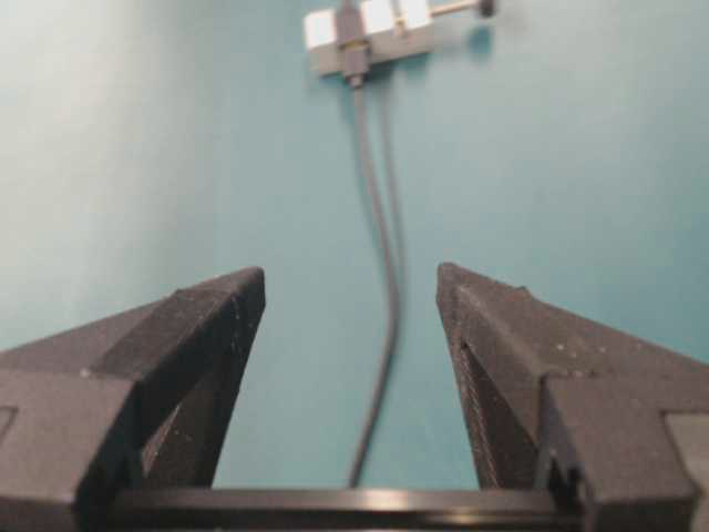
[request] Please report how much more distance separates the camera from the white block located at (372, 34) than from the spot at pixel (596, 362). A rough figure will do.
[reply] 285 mm
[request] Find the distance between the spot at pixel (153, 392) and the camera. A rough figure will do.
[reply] 95 mm
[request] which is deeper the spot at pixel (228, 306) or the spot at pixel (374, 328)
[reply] The spot at pixel (374, 328)
